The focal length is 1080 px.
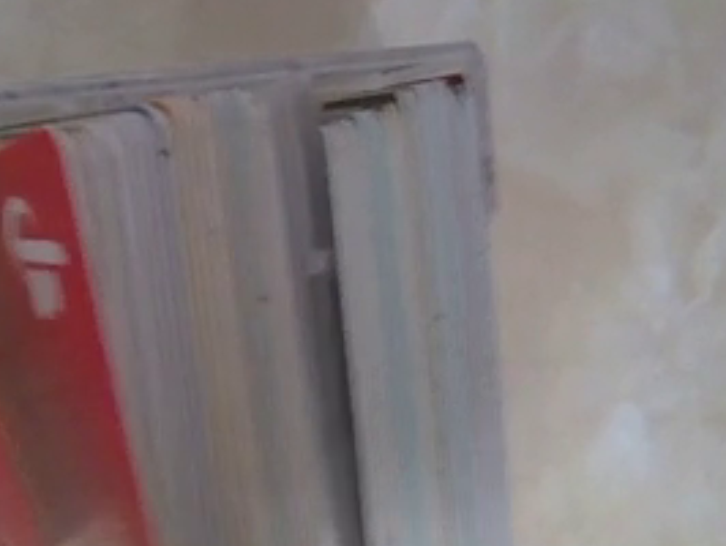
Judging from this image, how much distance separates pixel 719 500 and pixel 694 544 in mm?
12

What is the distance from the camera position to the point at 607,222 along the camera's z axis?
23.5 cm

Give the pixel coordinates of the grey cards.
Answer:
(410,361)

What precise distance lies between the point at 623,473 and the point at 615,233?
2.05 inches

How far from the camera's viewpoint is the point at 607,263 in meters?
0.235

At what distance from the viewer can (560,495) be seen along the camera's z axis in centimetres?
23.2

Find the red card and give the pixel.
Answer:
(4, 413)

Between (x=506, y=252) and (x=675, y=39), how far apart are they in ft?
0.208

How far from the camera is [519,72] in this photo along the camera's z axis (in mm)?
218

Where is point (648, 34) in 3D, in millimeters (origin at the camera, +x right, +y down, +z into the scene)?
(59, -50, 237)

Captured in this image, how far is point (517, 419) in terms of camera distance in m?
0.224

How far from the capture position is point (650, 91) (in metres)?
0.239

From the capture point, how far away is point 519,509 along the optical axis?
0.226 meters

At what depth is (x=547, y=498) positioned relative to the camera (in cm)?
23.0

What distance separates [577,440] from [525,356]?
2.4 cm

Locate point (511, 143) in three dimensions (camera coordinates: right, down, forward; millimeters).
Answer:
(28, -25, 218)
